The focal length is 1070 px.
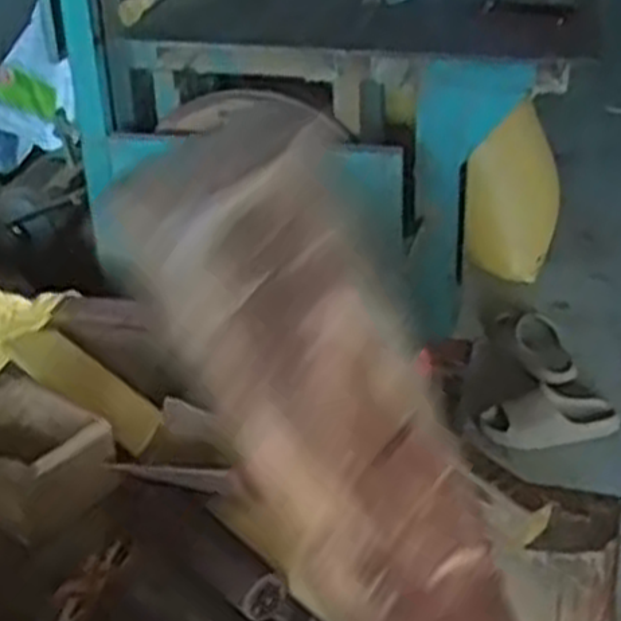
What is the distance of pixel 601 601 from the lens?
2.671ft

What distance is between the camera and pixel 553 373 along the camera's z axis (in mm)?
2115

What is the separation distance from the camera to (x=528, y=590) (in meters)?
0.821

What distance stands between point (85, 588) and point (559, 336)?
5.089 feet

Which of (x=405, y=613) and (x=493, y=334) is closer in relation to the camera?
(x=405, y=613)

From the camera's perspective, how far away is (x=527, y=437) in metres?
1.967

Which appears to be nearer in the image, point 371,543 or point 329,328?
point 329,328

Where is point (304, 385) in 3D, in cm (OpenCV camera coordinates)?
(-0.1, 1.6, 22.3)

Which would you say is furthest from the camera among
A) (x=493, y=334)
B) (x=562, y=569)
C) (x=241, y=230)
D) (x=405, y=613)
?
(x=493, y=334)

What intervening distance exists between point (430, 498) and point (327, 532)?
27mm

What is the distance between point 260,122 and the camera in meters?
0.211

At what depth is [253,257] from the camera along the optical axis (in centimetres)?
20.6

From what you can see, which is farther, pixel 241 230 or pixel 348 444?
pixel 348 444

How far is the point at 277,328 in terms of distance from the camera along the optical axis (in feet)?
0.705

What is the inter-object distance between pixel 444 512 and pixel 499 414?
1.730 metres

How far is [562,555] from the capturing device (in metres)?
0.797

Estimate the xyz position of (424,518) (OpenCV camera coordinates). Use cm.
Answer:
(2.7, 4.9, 25.2)

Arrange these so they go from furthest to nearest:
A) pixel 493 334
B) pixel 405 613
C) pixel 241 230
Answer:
pixel 493 334 > pixel 405 613 > pixel 241 230

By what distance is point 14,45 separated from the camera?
2340 mm

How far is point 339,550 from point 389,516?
1.4cm

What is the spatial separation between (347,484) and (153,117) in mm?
1834

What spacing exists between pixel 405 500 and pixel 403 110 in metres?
1.835

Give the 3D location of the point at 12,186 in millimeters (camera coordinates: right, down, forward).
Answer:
(-604, -253, 2204)
